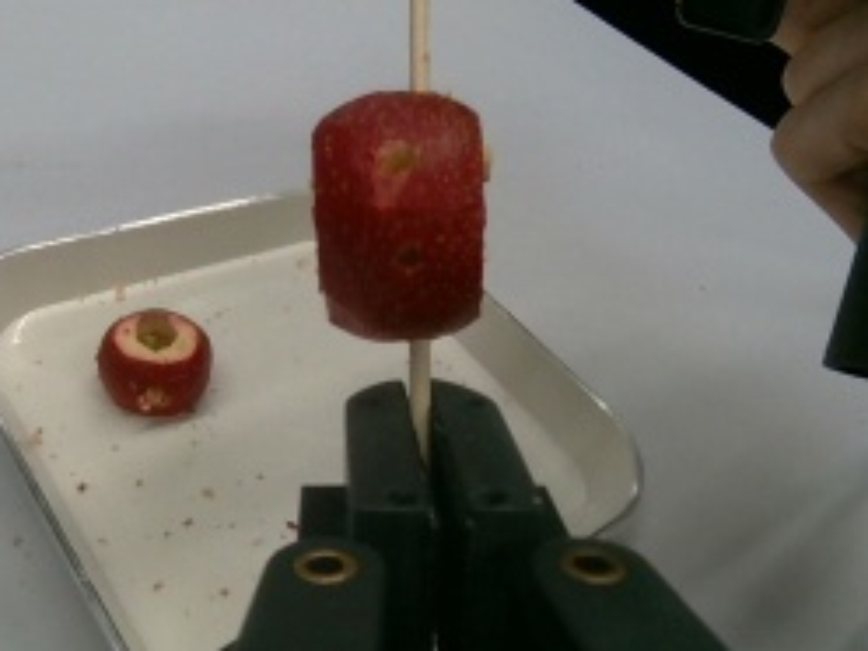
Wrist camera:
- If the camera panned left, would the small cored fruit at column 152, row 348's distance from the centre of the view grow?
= no
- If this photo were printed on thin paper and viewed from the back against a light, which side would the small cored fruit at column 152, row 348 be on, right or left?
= right
